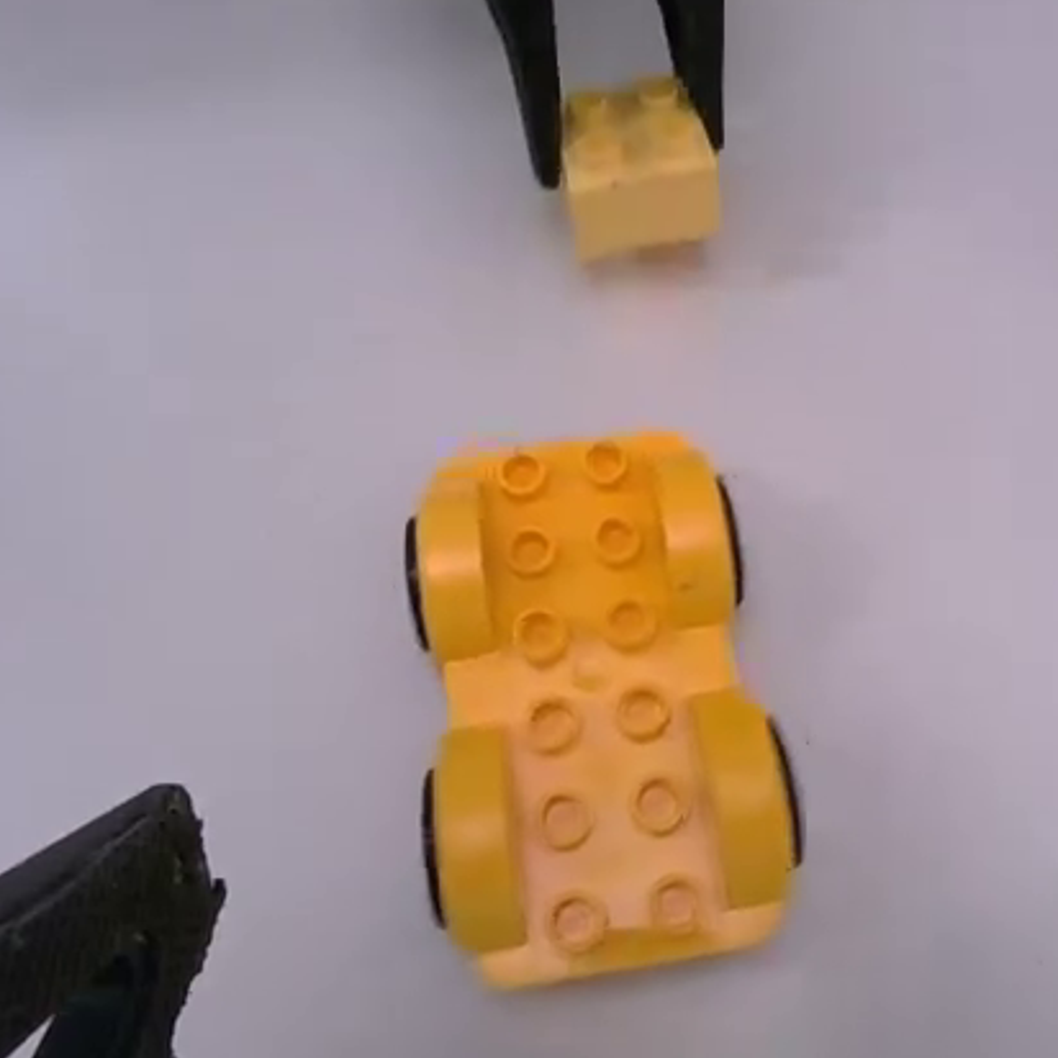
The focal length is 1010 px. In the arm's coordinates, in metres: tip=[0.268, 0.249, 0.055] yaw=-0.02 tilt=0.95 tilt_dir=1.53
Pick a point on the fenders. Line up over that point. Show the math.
Fenders: pixel (478, 841)
Where the gripper would land: (643, 908)
Error right in the image ≈ -0.025 m
Error up in the image ≈ 0.008 m
Image right, in the arm's axes = (cos(yaw), sin(yaw)) = (cos(-0.02), sin(-0.02)) = (1.000, -0.020)
Image up, in the arm's axes = (-sin(yaw), cos(yaw)) = (0.020, 1.000)
Move = error right * image right + error up * image up = -0.025 * (1.000, -0.020) + 0.008 * (0.020, 1.000) = (-0.025, 0.009) m
Goal = tip + move = (0.268, 0.249) + (-0.025, 0.009) = (0.243, 0.258) m
Length of the move = sqrt((-0.025)^2 + 0.009^2) = 0.027 m
Lined up before moving (within 0.02 m)? 0.027 >= 0.02, so no
